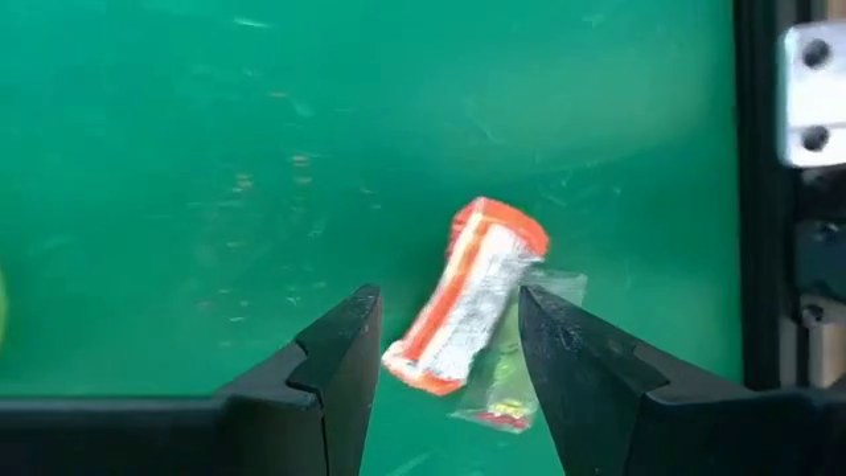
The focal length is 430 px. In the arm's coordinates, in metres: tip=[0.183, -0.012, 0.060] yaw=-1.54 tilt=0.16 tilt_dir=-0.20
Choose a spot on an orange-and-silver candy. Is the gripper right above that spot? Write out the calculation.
Orange-and-silver candy: pixel (465, 294)
Spot straight below the gripper: (439, 245)
Error right in the image ≈ 0.009 m
Error up in the image ≈ -0.014 m
Image right, in the arm's axes = (cos(yaw), sin(yaw)) = (cos(-1.54), sin(-1.54)) = (0.031, -1.000)
Image up, in the arm's axes = (-sin(yaw), cos(yaw)) = (1.000, 0.031)
Move = error right × image right + error up × image up = 0.009 × (0.031, -1.000) + (-0.014) × (1.000, 0.031) = (-0.014, -0.009) m
New position = tip + move = (0.183, -0.012) + (-0.014, -0.009) = (0.169, -0.021) m
Distance to move = √((-0.014)² + (-0.009)²) = 0.017 m
Lined up (within 0.02 m)? 0.017 < 0.02, so yes
